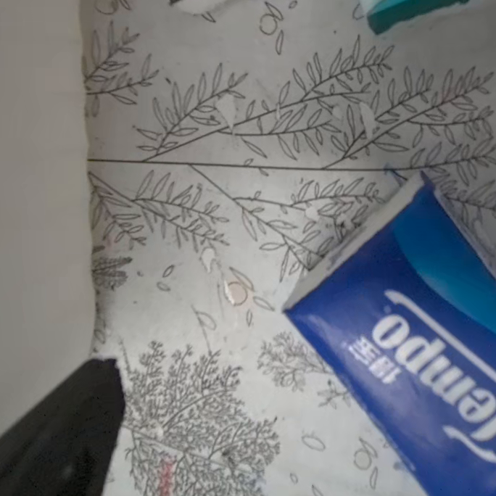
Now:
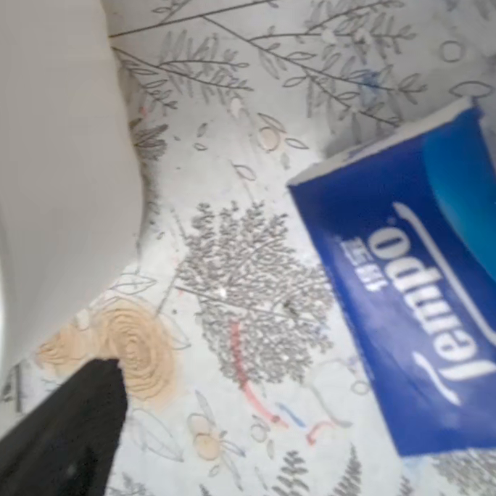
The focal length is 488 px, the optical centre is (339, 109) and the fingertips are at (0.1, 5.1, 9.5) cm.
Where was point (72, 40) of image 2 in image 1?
[53, 145]
